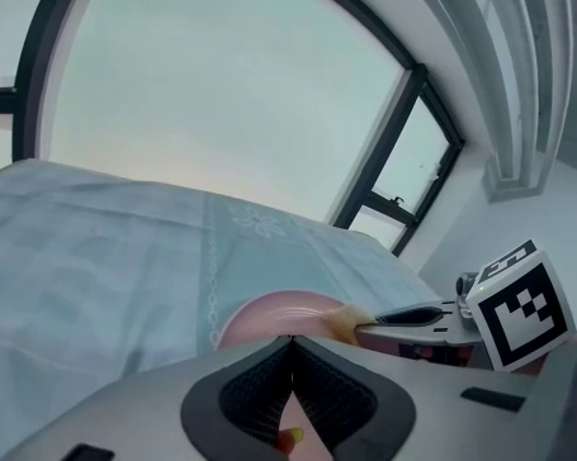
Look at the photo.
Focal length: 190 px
* **nearer item, the spot at [311, 172] vs the spot at [209, 347]:** the spot at [209, 347]
* **the spot at [308, 66] depth estimate:** 72.6 centimetres
* **the spot at [363, 141] depth value:** 103.7 centimetres
* **distance camera to the spot at [252, 275]:** 30.5 centimetres
* **the spot at [282, 153] depth estimate:** 91.1 centimetres
